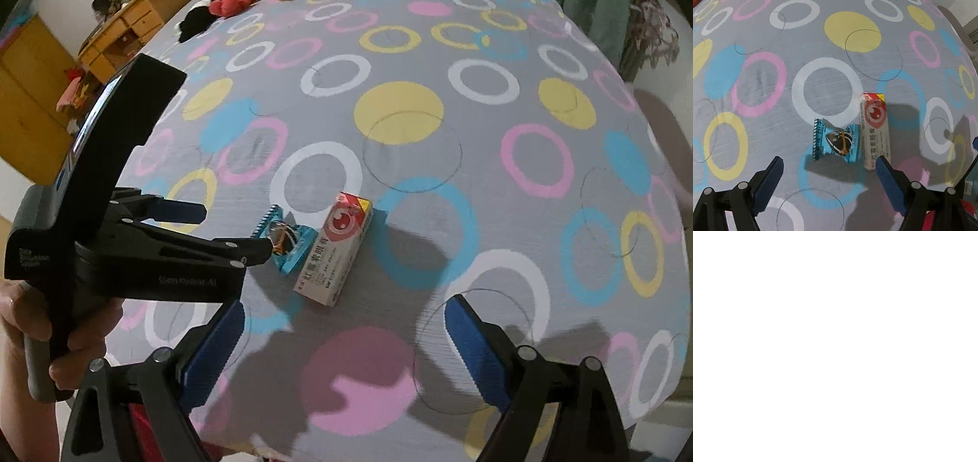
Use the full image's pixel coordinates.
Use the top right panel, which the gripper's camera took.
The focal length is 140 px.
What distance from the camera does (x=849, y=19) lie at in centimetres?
22.5

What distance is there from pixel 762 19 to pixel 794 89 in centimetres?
18.5

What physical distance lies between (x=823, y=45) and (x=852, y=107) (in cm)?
11.2

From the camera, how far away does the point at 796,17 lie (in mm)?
210

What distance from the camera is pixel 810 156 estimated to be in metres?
0.175

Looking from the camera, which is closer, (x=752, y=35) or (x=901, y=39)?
(x=752, y=35)

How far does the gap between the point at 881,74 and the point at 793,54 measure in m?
0.147

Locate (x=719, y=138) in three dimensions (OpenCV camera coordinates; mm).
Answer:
(-183, 35, 157)

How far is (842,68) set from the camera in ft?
0.667

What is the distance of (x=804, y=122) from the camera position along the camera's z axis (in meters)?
0.182

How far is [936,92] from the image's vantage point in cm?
22.5

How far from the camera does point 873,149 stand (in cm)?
16.5

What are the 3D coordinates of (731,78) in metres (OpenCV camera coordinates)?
(-0.173, -0.065, 0.176)

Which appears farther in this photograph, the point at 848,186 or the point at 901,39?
the point at 901,39

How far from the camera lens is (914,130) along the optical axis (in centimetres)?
20.3

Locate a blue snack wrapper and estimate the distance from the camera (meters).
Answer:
[836,143], 0.156 meters

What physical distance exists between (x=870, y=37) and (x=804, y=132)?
0.206 m

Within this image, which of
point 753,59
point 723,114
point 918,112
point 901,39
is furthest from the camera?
point 901,39
